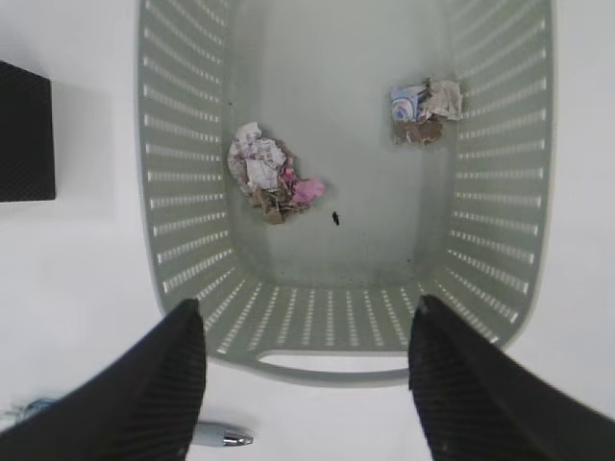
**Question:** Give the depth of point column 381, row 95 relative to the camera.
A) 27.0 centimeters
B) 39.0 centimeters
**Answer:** A

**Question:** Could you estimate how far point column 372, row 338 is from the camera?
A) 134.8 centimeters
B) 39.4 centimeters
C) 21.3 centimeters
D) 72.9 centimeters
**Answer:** C

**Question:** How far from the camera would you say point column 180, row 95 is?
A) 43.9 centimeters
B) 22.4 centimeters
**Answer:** B

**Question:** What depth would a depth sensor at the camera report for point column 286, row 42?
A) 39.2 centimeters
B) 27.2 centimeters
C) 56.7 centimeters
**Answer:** B

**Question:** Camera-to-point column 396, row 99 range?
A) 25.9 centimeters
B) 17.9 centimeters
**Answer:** A

